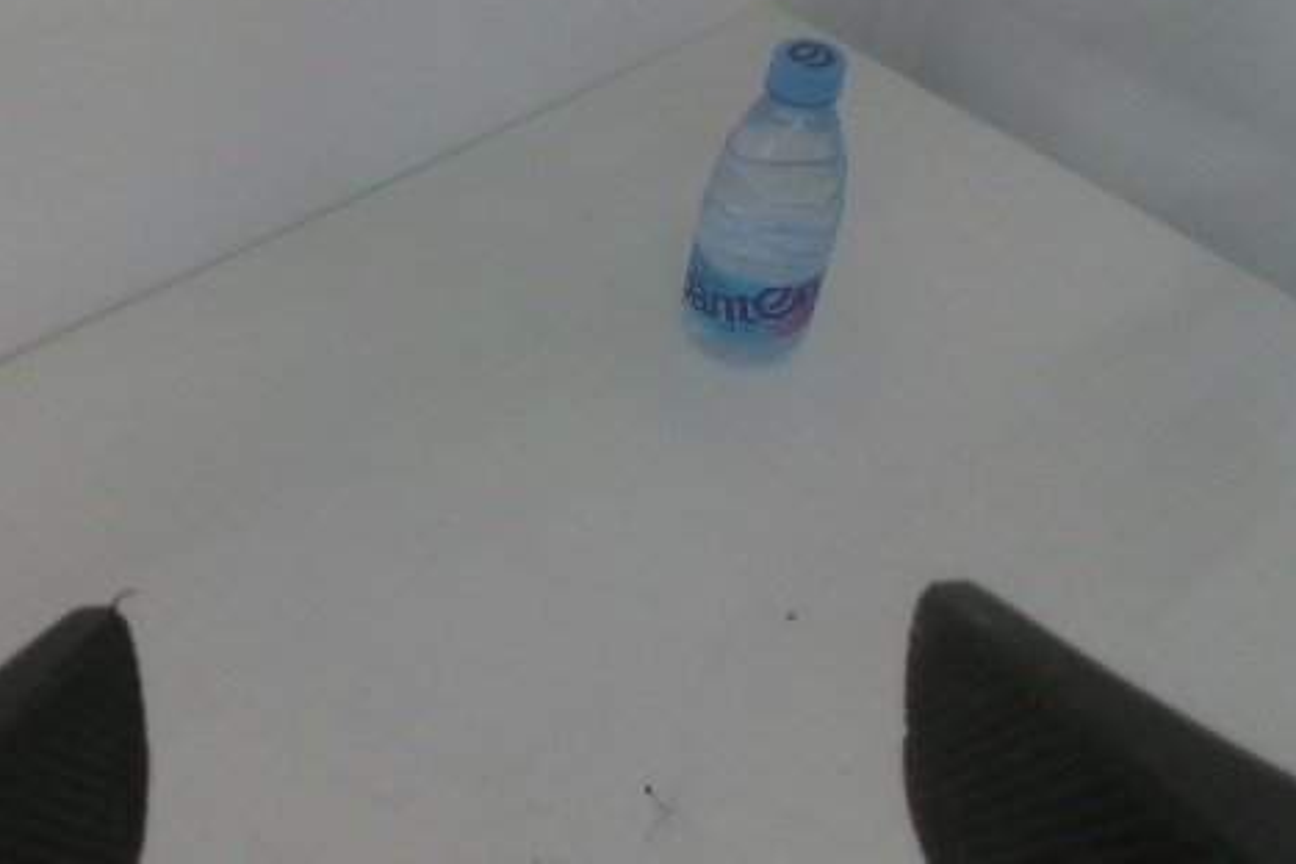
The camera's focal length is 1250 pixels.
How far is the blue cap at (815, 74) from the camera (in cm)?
52.1
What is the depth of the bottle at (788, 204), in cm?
55.5
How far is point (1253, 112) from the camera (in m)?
0.798
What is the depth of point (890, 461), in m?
0.599
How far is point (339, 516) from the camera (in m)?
0.593
